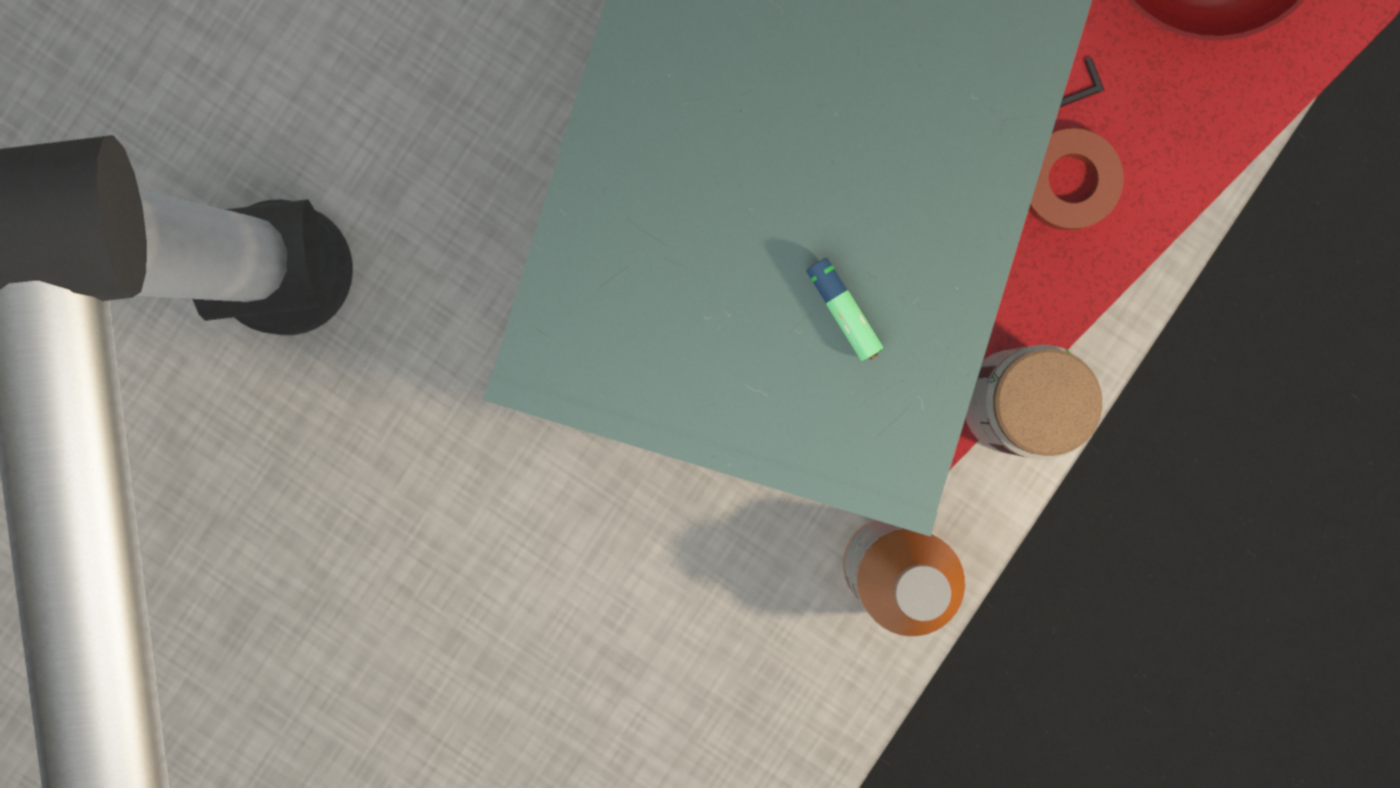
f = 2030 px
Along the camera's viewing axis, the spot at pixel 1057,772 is 2.19m out.
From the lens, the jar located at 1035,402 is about 1.17m away.
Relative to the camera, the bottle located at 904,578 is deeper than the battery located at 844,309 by 0.29m.
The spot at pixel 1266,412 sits 2.19m from the camera.
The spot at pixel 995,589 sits 2.19m from the camera.
